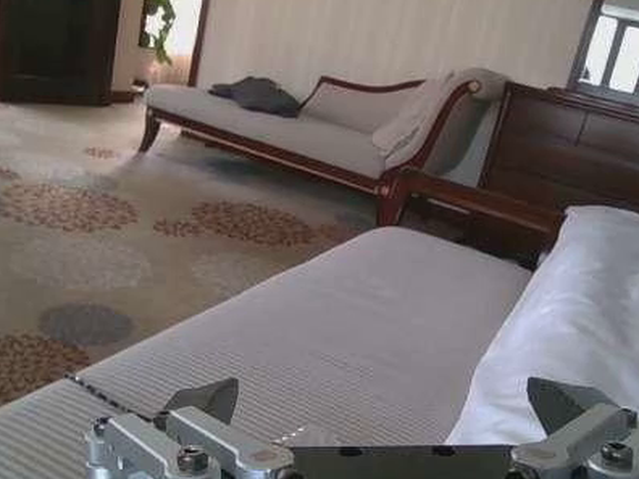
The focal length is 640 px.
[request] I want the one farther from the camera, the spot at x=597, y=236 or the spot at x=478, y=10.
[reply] It would be the spot at x=478, y=10.
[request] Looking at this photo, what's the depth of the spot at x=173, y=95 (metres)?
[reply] Maybe 3.56 meters.
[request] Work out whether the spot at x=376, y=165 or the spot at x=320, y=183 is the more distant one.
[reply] The spot at x=320, y=183 is the more distant one.
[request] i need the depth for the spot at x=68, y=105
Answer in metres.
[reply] Its depth is about 4.44 meters.
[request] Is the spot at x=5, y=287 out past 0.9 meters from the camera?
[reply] Yes.
